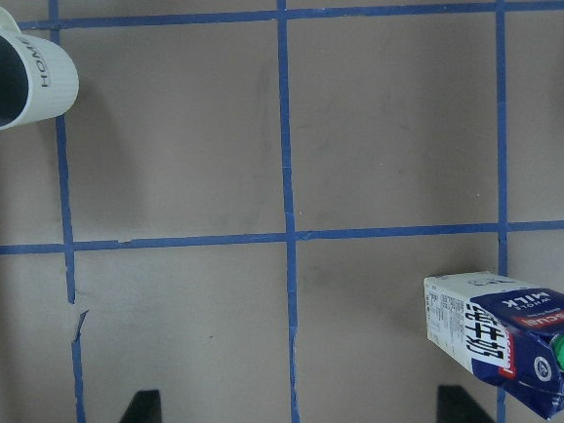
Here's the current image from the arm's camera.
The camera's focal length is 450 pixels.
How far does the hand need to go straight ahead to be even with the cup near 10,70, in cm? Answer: Looks like 29.2 cm.
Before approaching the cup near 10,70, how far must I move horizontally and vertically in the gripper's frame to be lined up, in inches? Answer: Shift 10.0 in left and 7.2 in up.
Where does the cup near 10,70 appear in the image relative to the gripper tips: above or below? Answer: The cup near 10,70 appears above the gripper tips in the image.
